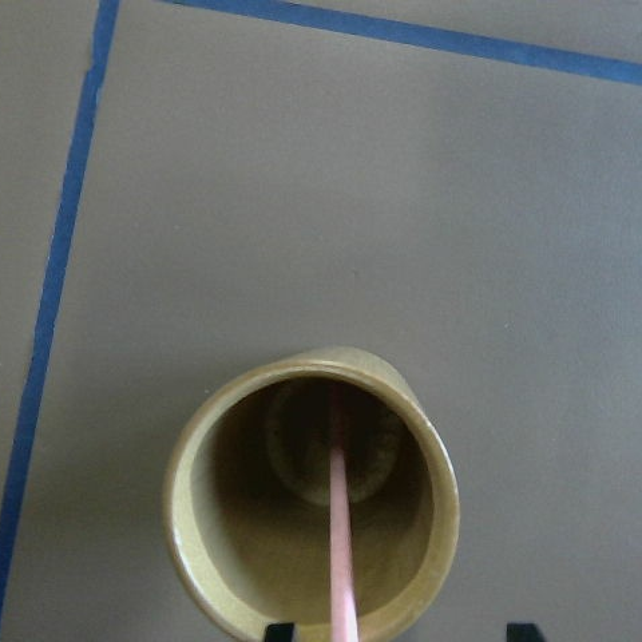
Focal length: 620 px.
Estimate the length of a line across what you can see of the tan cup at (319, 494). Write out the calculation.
Physical size ~ 8.1 cm
Opposite edges: (165, 494), (456, 494)
Size in the image = 456 - 165 = 291 px
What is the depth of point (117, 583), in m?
0.303
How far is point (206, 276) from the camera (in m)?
0.303
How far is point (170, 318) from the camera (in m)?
0.304
